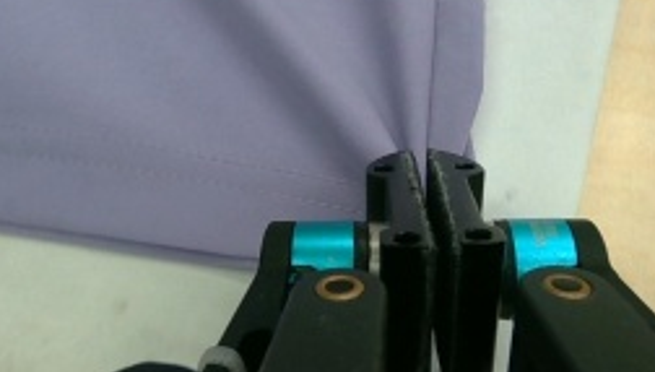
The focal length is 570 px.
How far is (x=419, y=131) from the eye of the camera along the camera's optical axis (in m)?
0.125

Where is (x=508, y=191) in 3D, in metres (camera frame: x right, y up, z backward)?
(0.041, -0.001, -0.124)

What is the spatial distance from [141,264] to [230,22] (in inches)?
2.54

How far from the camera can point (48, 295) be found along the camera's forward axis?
0.416 ft

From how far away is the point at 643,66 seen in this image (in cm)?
15.7

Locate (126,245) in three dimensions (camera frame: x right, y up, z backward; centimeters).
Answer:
(-4.4, -1.3, -12.8)

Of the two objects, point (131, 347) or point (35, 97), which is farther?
point (35, 97)

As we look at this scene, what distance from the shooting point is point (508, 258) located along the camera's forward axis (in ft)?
0.267

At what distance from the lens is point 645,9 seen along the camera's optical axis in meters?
0.167

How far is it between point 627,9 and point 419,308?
135mm

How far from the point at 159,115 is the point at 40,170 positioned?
29 millimetres

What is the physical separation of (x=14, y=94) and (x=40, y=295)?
0.169 ft

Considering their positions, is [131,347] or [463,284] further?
[131,347]

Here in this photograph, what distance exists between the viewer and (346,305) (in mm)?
71

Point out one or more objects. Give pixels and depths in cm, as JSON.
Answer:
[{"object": "shorts", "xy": [123, 63], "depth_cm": 14.9}]

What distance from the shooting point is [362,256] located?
8.5 centimetres

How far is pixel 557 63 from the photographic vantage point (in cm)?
13.8

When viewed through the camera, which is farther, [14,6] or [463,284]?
[14,6]
